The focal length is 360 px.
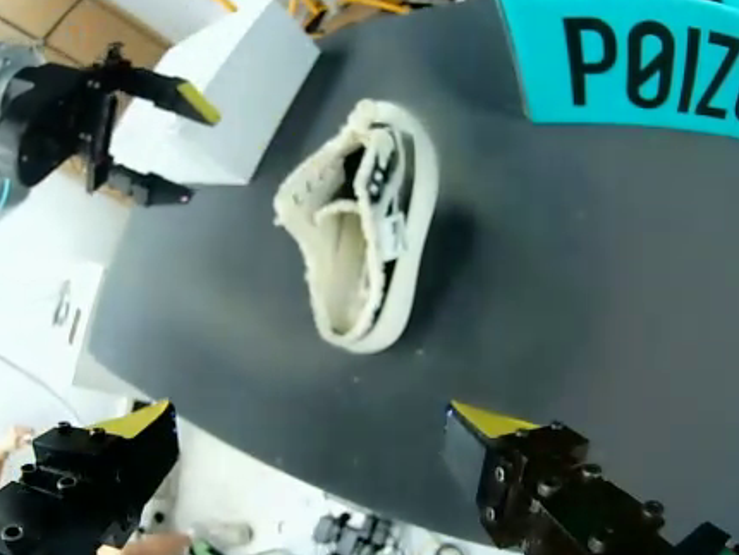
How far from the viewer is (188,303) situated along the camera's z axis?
471 millimetres

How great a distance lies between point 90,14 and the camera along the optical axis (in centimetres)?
91.5

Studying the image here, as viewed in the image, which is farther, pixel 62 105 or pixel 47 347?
pixel 47 347

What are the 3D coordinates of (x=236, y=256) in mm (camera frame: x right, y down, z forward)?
(-174, -28, 455)

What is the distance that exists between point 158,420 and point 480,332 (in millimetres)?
253

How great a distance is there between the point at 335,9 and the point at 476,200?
242.5 centimetres

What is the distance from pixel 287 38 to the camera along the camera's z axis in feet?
1.60

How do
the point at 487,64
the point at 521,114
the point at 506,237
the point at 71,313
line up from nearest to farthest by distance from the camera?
the point at 506,237 → the point at 521,114 → the point at 487,64 → the point at 71,313

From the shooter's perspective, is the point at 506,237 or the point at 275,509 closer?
the point at 506,237

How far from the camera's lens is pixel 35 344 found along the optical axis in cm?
103.1

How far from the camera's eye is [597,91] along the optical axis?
0.26 m

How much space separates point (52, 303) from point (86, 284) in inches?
13.01

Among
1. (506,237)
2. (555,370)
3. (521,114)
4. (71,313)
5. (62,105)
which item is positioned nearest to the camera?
(62,105)

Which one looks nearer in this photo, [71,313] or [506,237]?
[506,237]

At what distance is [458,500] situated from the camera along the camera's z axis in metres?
0.24

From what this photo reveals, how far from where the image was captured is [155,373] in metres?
0.46

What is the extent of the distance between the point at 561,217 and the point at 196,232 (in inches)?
19.60

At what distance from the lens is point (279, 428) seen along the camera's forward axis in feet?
1.10

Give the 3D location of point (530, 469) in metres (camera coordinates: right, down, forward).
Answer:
(0.038, 0.043, 0.069)

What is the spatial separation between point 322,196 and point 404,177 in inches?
2.95

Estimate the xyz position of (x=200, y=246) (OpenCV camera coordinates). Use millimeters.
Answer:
(-253, -48, 505)

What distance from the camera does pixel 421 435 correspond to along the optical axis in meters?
0.28

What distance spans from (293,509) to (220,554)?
0.54m
